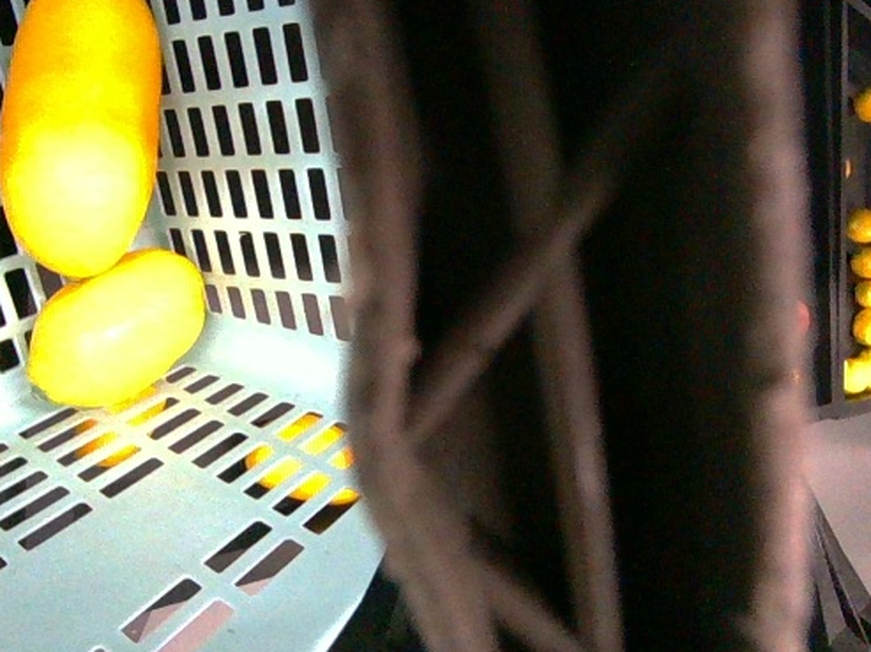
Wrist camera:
true length of the plumper lemon = 8.1 cm
required jaw opening for the plumper lemon = 5.4 cm
the yellow-orange mango at [78, 108] distance from the plumper lemon at [119, 324] = 8.7 cm
